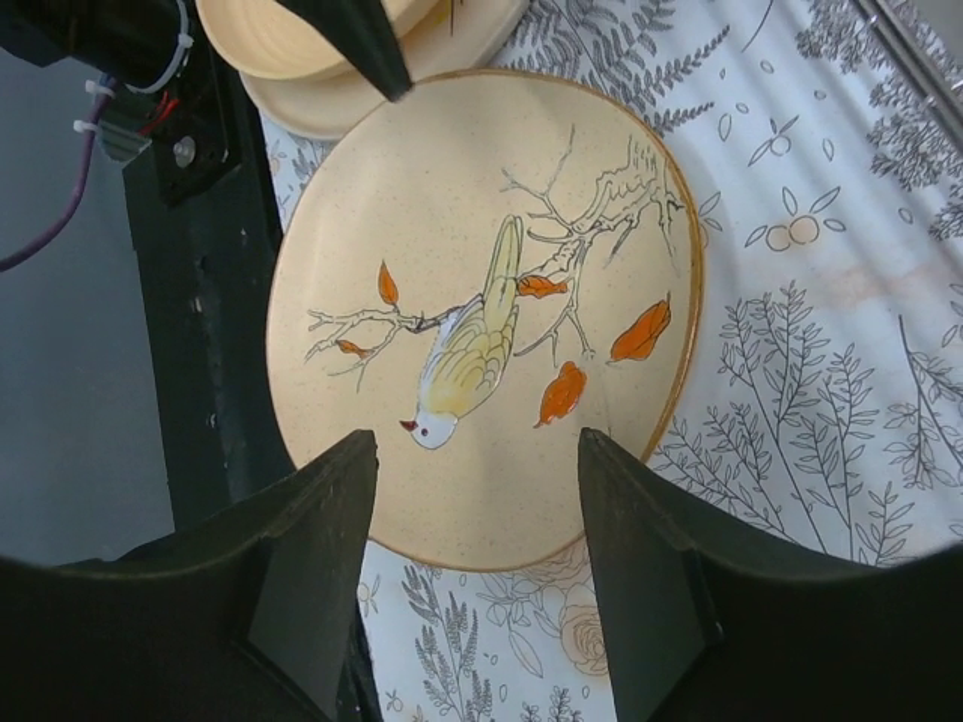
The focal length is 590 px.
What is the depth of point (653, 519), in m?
0.088
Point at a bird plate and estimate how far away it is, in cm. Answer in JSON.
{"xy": [486, 294], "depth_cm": 24.9}
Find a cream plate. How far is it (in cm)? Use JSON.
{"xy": [312, 109], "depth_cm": 29.9}
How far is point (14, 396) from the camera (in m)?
0.475
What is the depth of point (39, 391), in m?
0.454
